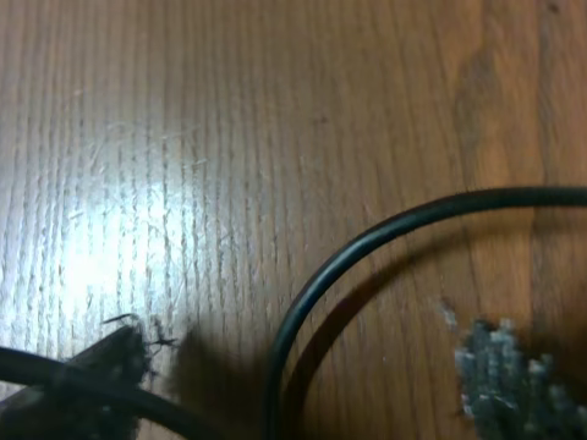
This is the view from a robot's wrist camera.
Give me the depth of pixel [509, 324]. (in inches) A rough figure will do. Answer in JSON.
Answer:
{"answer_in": 4}
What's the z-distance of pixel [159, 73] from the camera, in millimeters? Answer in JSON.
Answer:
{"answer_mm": 122}
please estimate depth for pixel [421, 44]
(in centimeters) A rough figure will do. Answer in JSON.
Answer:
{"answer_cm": 11}
